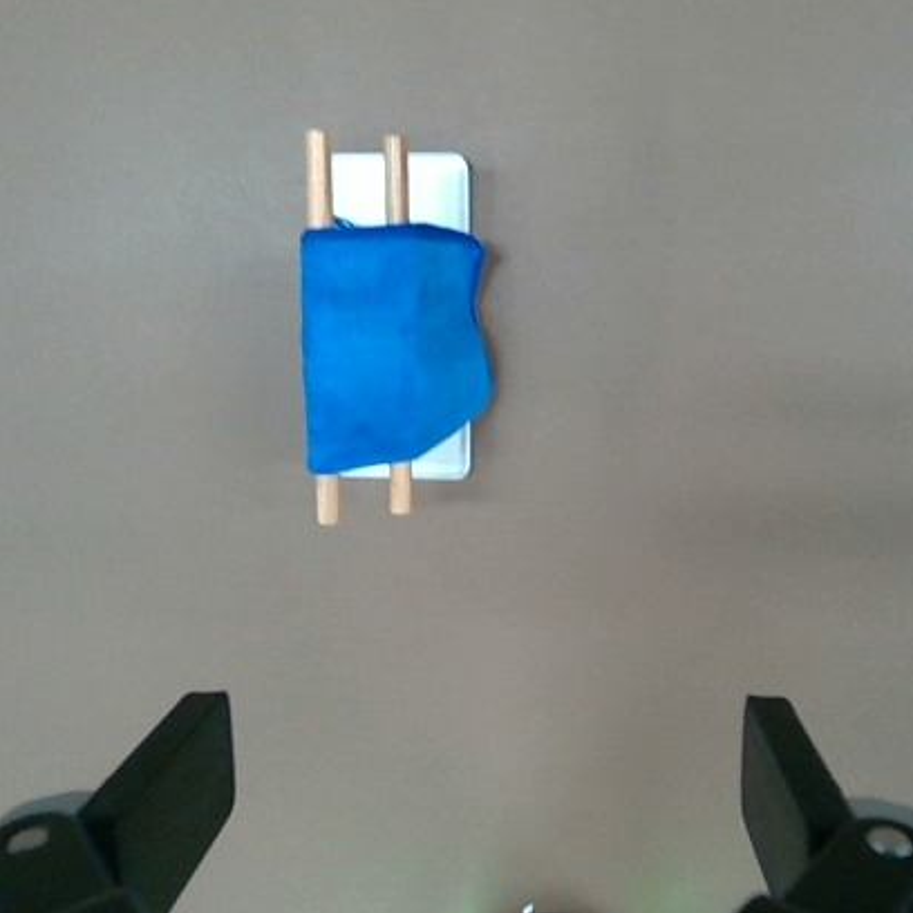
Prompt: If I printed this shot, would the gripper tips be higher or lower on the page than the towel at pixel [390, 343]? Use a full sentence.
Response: The gripper tips are lower in the shot.

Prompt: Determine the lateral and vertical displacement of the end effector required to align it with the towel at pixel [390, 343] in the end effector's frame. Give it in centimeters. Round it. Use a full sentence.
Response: Pointing the fingers straight at the towel at pixel [390, 343] calls for a shift of 8 cm to the left and 8 cm up.

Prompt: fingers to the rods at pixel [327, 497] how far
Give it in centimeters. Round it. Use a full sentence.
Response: Distance from the claw tips to the rods at pixel [327, 497] is estimated at 41 cm.

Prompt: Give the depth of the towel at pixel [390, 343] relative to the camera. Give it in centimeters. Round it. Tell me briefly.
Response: The towel at pixel [390, 343] sits 54 cm from the camera.

